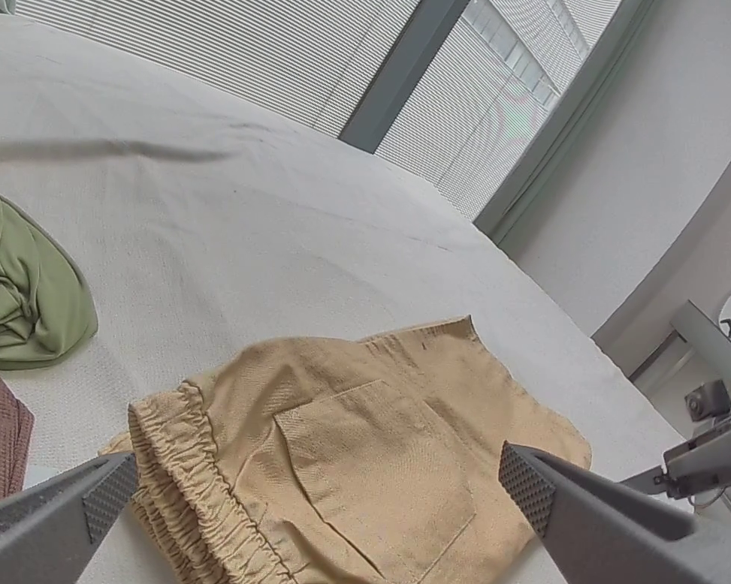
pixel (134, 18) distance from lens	79 cm
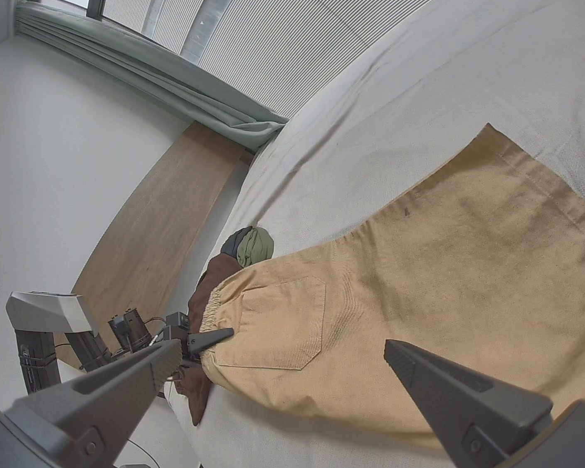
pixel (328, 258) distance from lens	28 cm
